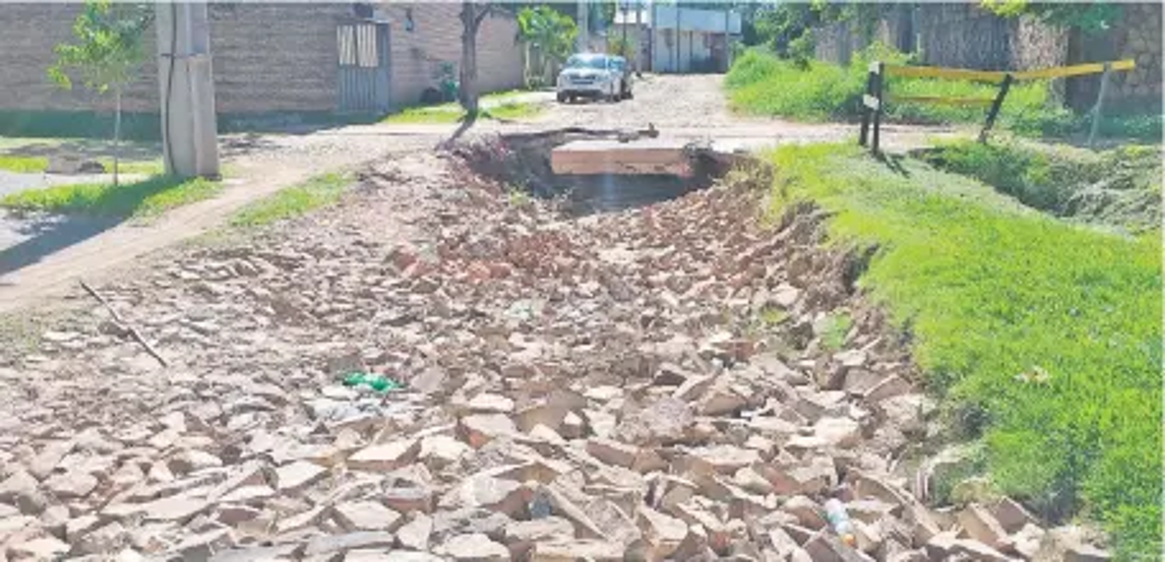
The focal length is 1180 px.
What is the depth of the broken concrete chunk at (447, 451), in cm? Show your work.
Endpoints: (420, 449), (469, 449)
Actual size ≈ 22.9 cm
Size in the image = 469 - 420 = 49 px
Depth = focal length * actual size / size in the image = 1180 * 22.9 / 49 = 551.5 cm
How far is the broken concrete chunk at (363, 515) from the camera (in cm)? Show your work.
Endpoints: (333, 514), (402, 515)
Actual size ≈ 26.8 cm
Size in the image = sqrt((402 - 333)^2 + (515 - 514)^2) = 69 px
Depth = focal length * actual size / size in the image = 1180 * 26.8 / 69 = 458.3 cm
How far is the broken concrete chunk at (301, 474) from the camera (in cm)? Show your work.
Endpoints: (275, 485), (328, 468)
Actual size ≈ 24.5 cm
Size in the image = sqrt((328 - 275)^2 + (485 - 468)^2) = 56 px
Depth = focal length * actual size / size in the image = 1180 * 24.5 / 56 = 516.2 cm
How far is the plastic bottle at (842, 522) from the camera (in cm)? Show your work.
Endpoints: (830, 497), (852, 548)
Actual size ≈ 22.5 cm
Size in the image = sqrt((852 - 830)^2 + (548 - 497)^2) = 56 px
Depth = focal length * actual size / size in the image = 1180 * 22.5 / 56 = 474.1 cm
